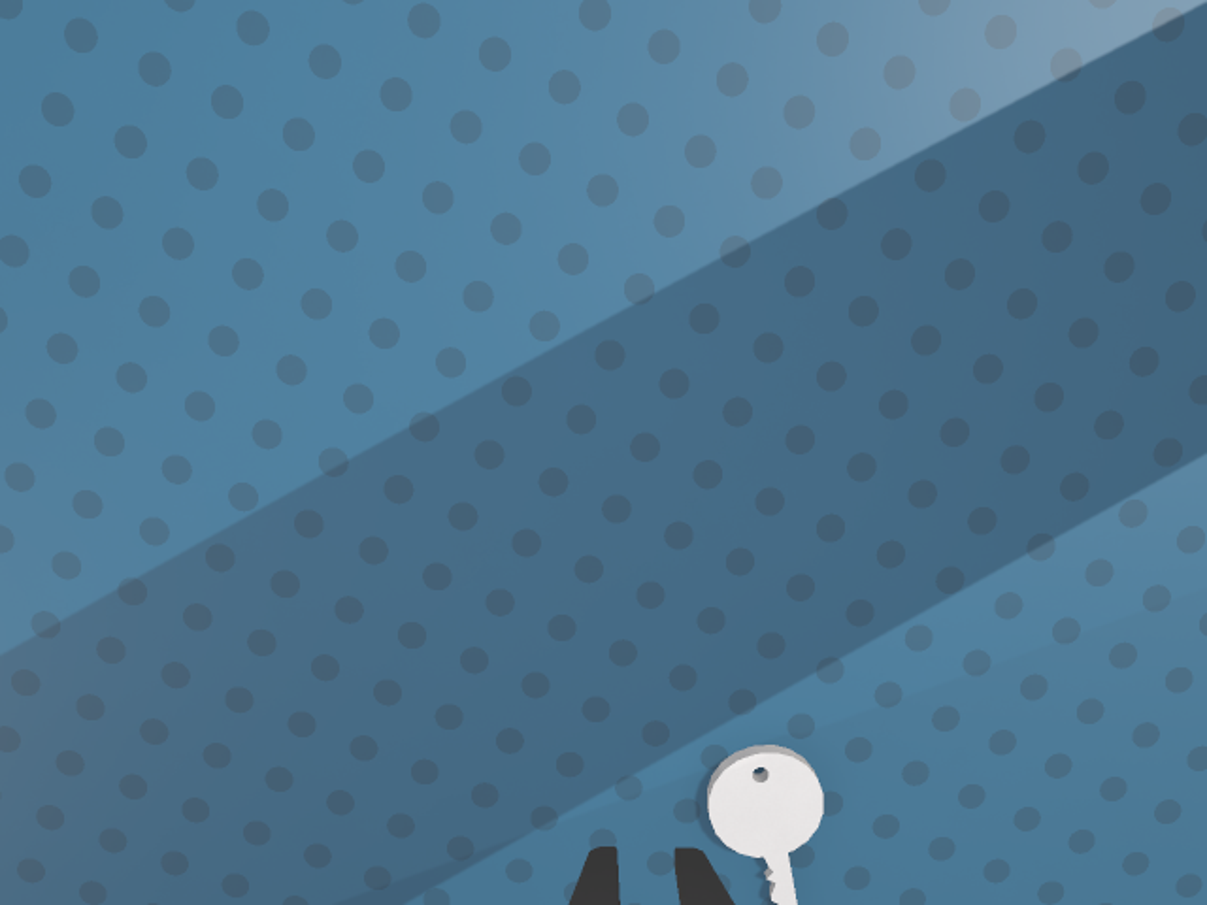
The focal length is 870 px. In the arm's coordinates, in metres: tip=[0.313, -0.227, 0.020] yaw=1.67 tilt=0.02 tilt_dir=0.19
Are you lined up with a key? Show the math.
Key: pixel (766, 809)
Going straight down, the gripper lands at: (625, 660)
Gap right in the image ≈ 0.035 m
Gap up in the image ≈ -0.037 m
Image right, in the arm's axes = (cos(yaw), sin(yaw)) = (cos(1.67), sin(1.67)) = (-0.099, 0.995)
Image up, in the arm's axes = (-sin(yaw), cos(yaw)) = (-0.995, -0.099)
Move = gap right × image right + gap up × image up = 0.035 × (-0.099, 0.995) + (-0.037) × (-0.995, -0.099) = (0.033, 0.038) m
Target = tip + move = (0.313, -0.227) + (0.033, 0.038) = (0.346, -0.189) m
Distance to move = √(0.033² + 0.038²) = 0.050 m
Lined up (within 0.02 m)? 0.050 ≥ 0.02, so no
